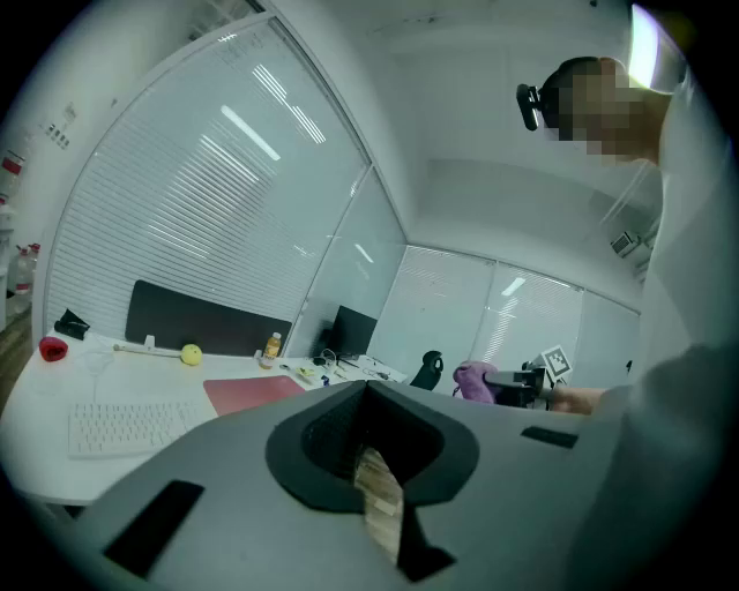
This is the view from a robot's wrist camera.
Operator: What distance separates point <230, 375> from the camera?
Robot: Roughly 0.581 m from the viewpoint.
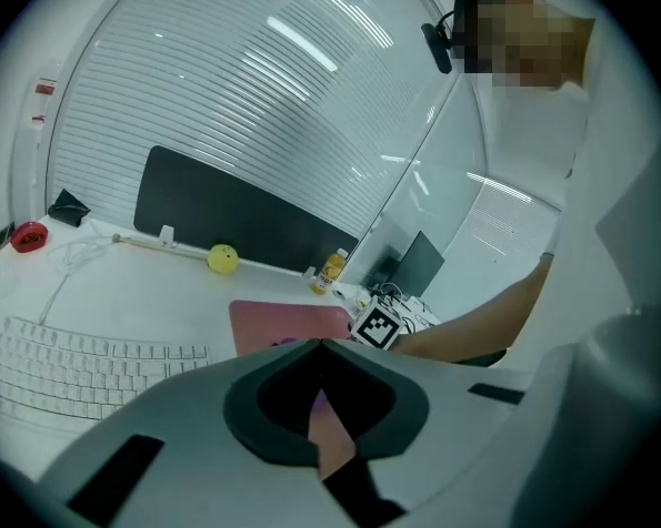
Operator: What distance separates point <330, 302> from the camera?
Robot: Roughly 0.657 m from the viewpoint.
